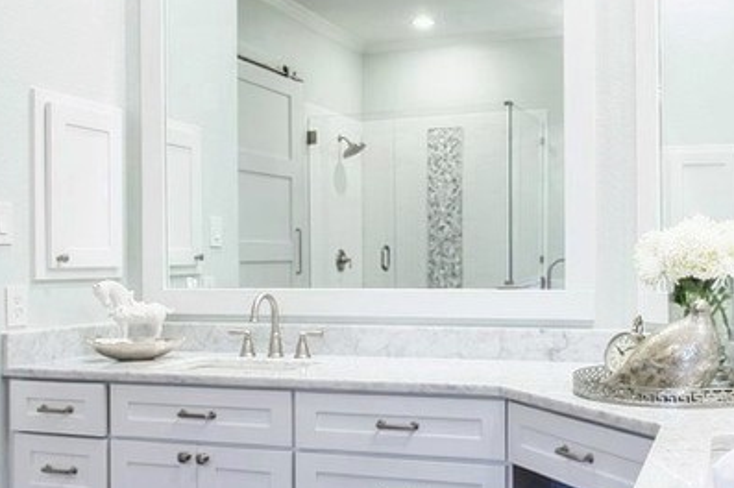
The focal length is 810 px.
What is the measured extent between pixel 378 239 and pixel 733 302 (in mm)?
1126

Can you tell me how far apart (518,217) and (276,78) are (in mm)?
959

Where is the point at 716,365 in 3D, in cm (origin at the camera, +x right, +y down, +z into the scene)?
(76, 26, 167)

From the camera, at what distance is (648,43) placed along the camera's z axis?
2199 mm

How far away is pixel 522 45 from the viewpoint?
7.96 feet

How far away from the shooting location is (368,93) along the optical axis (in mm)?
2633

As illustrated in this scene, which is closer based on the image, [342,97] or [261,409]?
[261,409]

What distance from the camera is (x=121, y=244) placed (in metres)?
2.92

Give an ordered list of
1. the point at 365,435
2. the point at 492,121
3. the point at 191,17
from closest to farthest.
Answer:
the point at 365,435 → the point at 492,121 → the point at 191,17

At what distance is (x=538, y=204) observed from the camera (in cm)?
240

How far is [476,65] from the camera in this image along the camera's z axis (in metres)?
2.49

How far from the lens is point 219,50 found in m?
2.89

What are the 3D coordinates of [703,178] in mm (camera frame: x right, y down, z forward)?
(890, -172, 2045)

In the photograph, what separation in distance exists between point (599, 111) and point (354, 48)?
831mm

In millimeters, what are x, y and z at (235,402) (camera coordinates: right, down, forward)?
(-334, 423, 2223)

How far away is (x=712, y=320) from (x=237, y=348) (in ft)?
5.22

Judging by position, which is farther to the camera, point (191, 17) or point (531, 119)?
point (191, 17)

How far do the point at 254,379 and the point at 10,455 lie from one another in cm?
84

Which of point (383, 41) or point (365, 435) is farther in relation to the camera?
point (383, 41)

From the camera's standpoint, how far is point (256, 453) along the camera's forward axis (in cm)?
219

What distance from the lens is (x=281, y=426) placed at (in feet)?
7.09

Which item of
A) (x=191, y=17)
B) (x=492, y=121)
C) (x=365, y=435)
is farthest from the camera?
(x=191, y=17)

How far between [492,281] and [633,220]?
1.53 feet
